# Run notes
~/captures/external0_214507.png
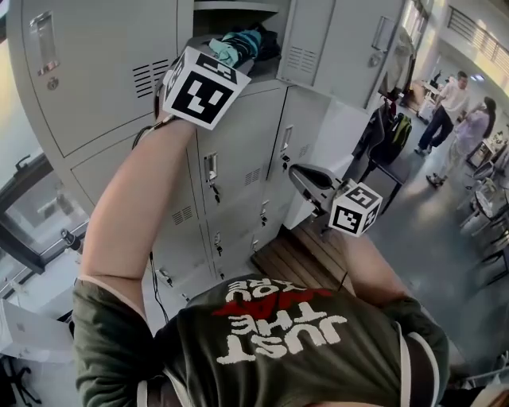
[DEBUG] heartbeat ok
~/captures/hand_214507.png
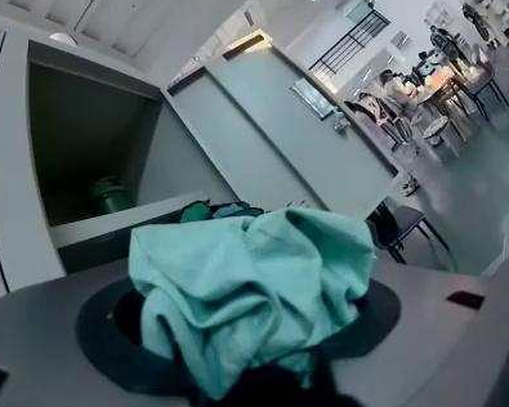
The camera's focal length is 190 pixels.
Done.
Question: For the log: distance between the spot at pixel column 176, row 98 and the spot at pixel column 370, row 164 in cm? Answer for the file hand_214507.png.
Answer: 38.3 centimetres

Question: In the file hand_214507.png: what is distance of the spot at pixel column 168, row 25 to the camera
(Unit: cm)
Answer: 83.9 centimetres

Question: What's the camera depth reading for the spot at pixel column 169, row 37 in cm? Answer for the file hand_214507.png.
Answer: 86.1 centimetres

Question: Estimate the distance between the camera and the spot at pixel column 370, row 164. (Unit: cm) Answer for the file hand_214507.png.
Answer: 32.7 centimetres

